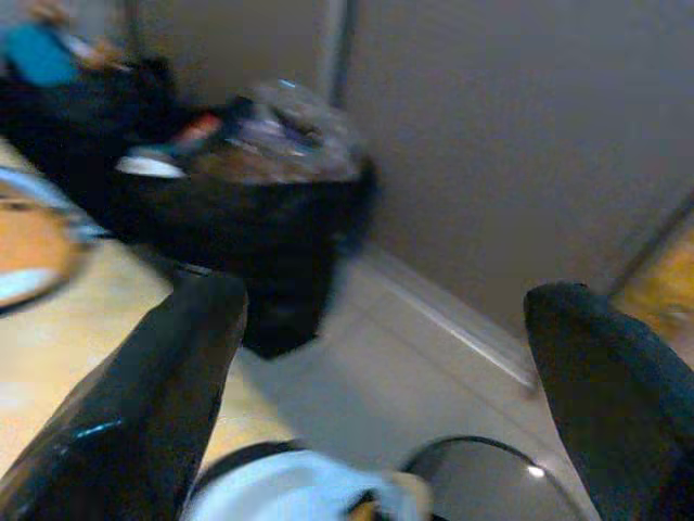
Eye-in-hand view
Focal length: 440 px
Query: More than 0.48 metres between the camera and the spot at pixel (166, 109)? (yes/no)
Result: yes
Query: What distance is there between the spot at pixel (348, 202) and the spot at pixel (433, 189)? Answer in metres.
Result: Close to 0.175 metres.
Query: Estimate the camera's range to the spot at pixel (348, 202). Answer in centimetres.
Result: I'd estimate 91.6 centimetres.
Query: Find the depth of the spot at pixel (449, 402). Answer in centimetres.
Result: I'd say 91.4 centimetres.
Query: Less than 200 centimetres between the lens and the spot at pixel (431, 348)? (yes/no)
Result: yes
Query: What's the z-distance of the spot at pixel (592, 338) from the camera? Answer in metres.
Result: Depth: 0.077 metres.
